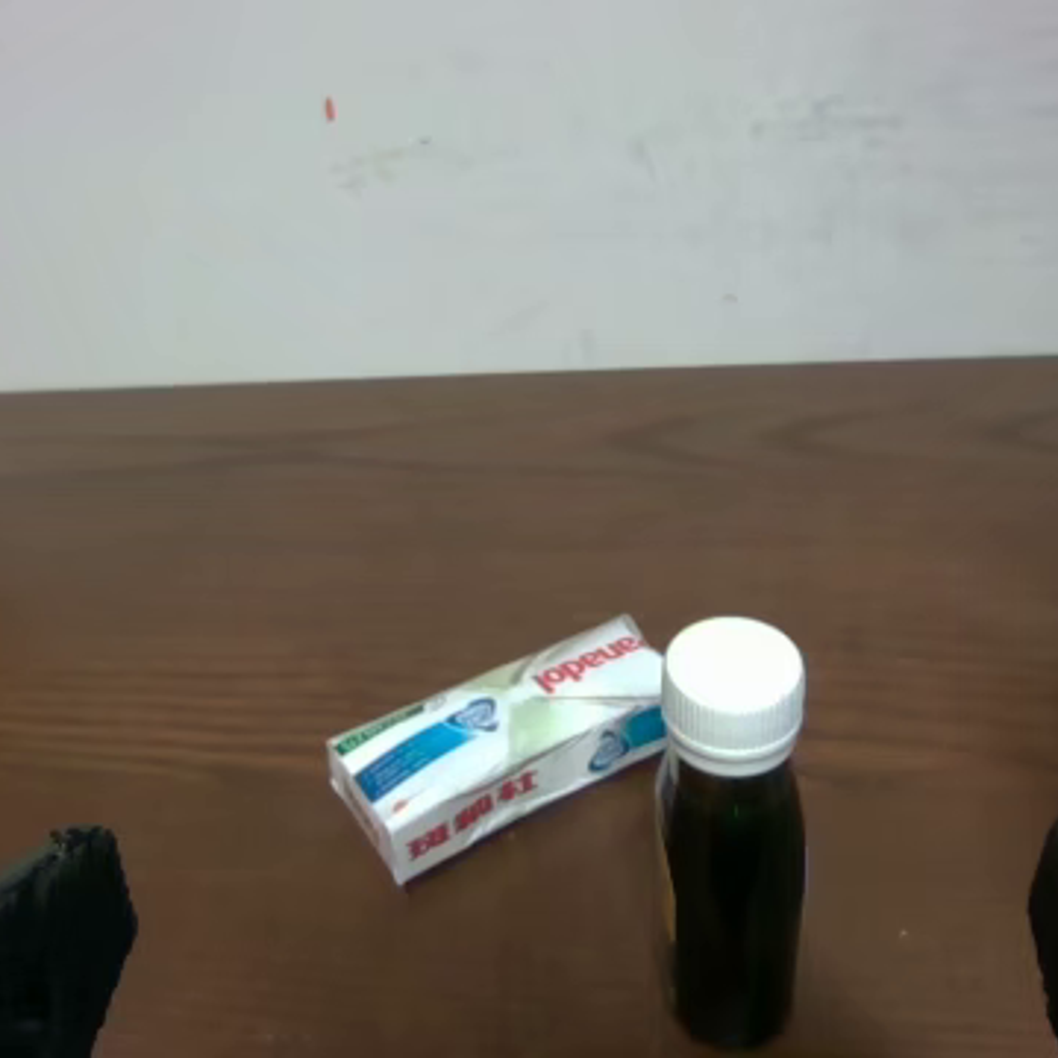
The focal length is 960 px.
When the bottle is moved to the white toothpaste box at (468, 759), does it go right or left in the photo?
Left.
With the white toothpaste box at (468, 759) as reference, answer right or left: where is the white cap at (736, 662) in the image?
Right.
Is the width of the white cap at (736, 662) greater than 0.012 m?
Yep.
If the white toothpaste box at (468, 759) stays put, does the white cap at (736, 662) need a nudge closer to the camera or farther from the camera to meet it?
Farther.
